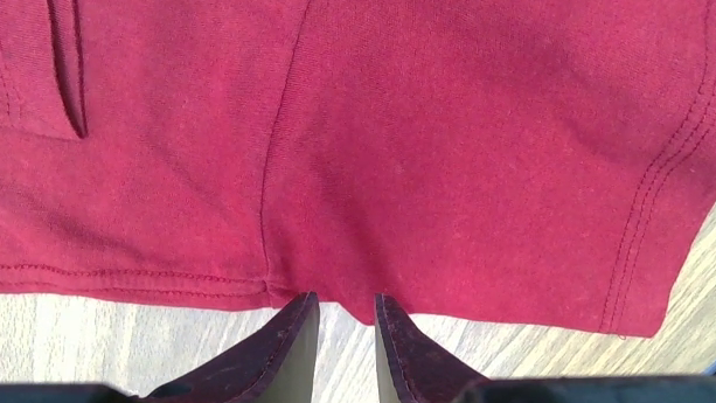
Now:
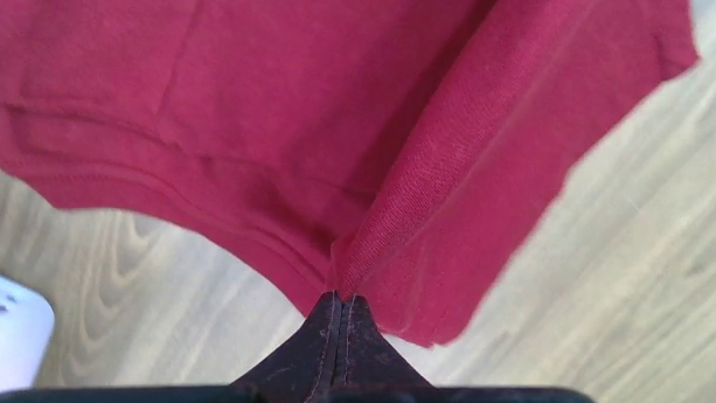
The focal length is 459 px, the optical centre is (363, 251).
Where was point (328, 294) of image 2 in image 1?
on the gripper
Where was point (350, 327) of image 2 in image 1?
on the gripper
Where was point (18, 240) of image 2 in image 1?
out of view
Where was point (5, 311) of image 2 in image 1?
out of view
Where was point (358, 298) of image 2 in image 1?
on the gripper
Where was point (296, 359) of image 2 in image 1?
on the gripper
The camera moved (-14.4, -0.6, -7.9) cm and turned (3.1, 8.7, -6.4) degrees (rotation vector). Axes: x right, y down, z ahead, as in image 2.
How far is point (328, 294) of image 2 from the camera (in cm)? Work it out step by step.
In image 1: it moves with the camera, so can't triangulate
Depth ≈ 14.3 cm
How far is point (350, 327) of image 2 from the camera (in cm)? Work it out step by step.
In image 1: it moves with the camera, so can't triangulate
Depth ≈ 11.1 cm
